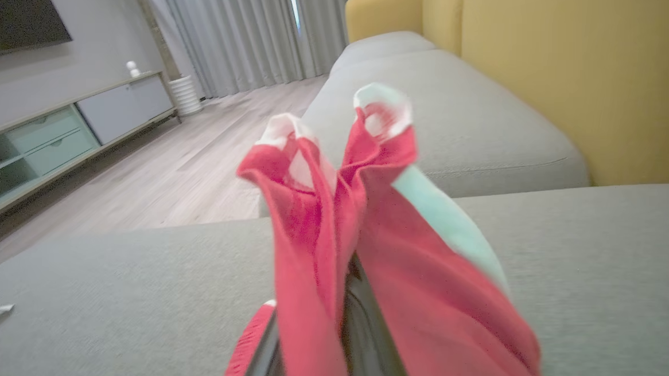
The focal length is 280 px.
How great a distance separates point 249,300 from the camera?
0.753ft

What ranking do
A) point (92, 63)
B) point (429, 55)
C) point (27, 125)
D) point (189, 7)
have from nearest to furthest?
point (429, 55), point (27, 125), point (92, 63), point (189, 7)

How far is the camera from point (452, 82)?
2.508ft

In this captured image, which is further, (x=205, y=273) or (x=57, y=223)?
(x=57, y=223)

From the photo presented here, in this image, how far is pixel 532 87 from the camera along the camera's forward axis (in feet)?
2.138

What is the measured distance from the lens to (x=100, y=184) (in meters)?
1.806

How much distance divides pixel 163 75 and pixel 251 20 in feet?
4.084

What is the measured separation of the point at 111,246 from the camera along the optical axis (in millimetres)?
371

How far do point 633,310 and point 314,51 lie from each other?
365.6 cm

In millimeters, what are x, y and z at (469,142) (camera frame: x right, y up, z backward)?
(220, 74, -476)

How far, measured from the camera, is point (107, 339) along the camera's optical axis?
220 millimetres

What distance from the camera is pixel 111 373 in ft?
0.623

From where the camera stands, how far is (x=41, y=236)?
1.330 meters

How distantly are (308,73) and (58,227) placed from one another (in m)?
2.892

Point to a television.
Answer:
(8, 18)

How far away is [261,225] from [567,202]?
335 millimetres

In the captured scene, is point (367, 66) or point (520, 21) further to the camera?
point (367, 66)

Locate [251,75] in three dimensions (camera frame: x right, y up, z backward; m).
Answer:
(-1.032, 1.387, -3.613)
